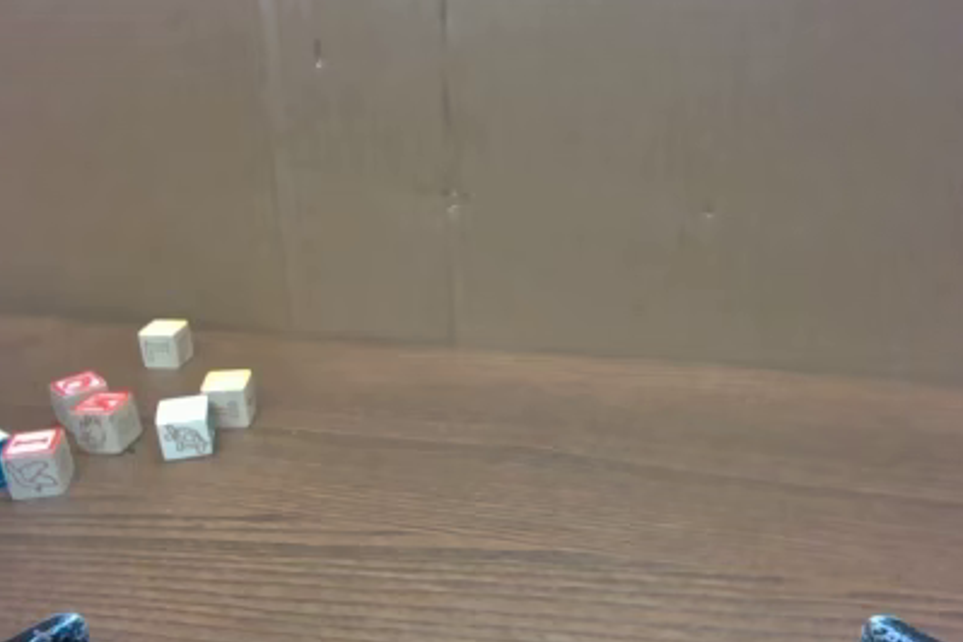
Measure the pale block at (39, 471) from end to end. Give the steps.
Actual span ≈ 3.7 cm
Edge pixels: (34, 433), (43, 495)
Span in the image = √((43 − 34)² + (495 − 433)²) = 63 px
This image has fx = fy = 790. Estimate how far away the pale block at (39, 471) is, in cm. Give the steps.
Depth = focal length × actual span / span in the image = 790 × 3.7 / 63 = 46.4 cm
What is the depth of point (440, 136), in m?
0.587
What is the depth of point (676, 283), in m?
0.588
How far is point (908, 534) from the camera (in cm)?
41.2
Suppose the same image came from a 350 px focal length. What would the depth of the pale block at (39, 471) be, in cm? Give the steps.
Depth = focal length × actual span / span in the image = 350 × 3.7 / 63 = 20.6 cm
